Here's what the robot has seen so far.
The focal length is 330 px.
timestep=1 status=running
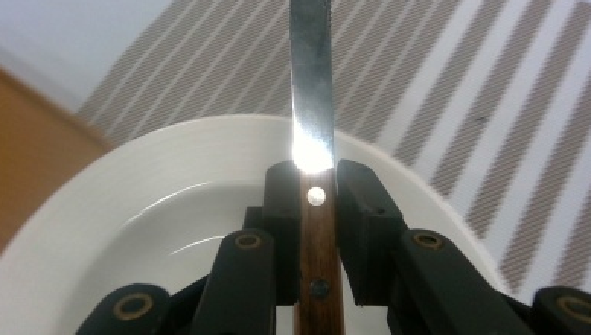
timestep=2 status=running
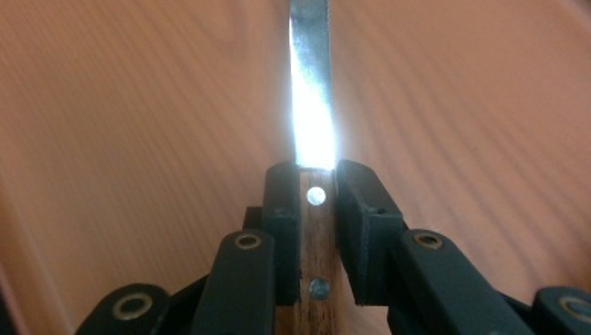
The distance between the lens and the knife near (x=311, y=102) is 10 centimeters.
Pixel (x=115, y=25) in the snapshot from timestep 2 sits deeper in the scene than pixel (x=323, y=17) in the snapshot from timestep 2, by 5 centimeters.
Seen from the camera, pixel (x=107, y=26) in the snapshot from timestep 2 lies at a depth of 15 centimeters.
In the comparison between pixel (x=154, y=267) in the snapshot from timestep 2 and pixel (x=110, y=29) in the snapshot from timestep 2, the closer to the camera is pixel (x=154, y=267) in the snapshot from timestep 2.
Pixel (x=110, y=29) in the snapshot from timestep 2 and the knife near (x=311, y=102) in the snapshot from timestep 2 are 12 centimeters apart.
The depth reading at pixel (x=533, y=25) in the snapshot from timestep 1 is 19 centimeters.
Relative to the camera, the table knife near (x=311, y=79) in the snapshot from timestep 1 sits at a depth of 10 centimeters.
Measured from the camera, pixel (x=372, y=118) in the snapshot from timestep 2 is 14 centimeters away.
